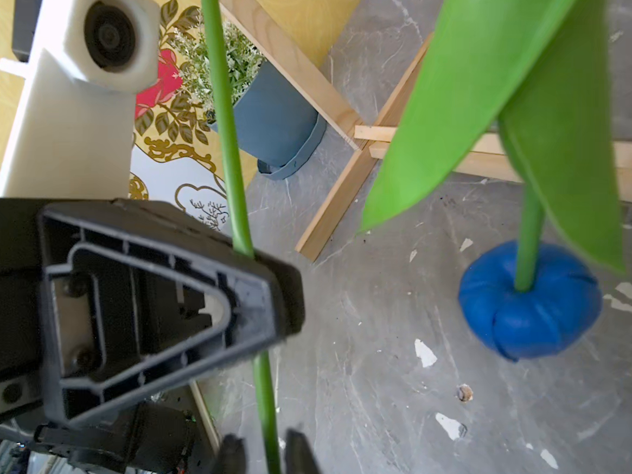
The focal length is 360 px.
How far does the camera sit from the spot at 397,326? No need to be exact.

31 cm

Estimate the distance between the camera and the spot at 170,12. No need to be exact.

54 cm

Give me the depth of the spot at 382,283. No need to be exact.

34 cm

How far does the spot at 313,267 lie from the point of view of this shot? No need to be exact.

41 cm

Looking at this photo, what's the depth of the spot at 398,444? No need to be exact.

26 cm

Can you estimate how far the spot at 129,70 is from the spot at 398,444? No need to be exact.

26 cm

